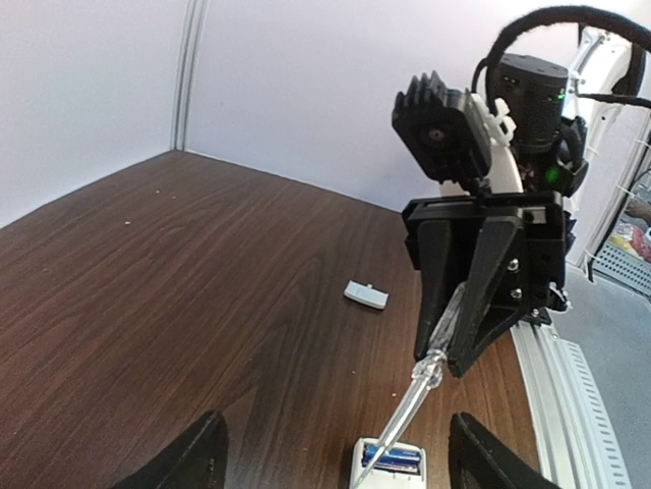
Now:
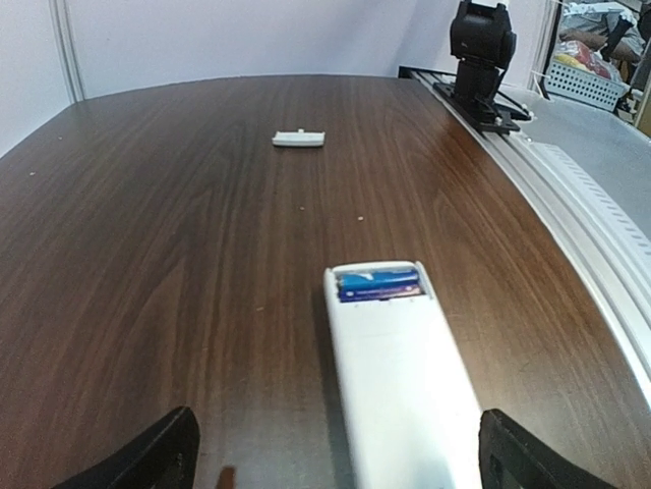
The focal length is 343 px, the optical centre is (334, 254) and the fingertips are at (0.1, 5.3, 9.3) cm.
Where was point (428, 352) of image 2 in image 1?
out of view
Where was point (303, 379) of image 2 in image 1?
out of view
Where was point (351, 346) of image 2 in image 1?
out of view
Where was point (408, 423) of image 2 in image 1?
out of view
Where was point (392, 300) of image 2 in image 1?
[396, 473]
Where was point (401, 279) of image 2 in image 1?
[407, 458]
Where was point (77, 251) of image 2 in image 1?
[166, 339]
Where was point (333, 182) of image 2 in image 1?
[382, 352]
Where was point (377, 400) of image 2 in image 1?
out of view
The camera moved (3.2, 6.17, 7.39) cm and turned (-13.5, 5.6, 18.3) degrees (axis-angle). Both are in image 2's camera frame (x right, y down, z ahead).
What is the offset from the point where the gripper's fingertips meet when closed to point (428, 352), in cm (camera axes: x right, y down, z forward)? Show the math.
Match in image 1: out of view, so can't triangulate
Estimated depth: about 14.0 cm
Right of the camera: about 4.1 cm
Down from the camera: about 4.2 cm
Offset = (right, down, depth) - fingertips = (4.1, 4.2, 14.0) - (0.1, 5.3, 9.3) = (4.0, -1.1, 4.7) cm
Between the fingers? no
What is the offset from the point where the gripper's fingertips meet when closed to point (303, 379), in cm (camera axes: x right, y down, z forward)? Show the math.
Match in image 1: out of view, so can't triangulate
Estimated depth: about 14.7 cm
Right of the camera: about -1.4 cm
Down from the camera: about 5.6 cm
Offset = (right, down, depth) - fingertips = (-1.4, 5.6, 14.7) - (0.1, 5.3, 9.3) = (-1.5, 0.3, 5.4) cm
Between the fingers? no
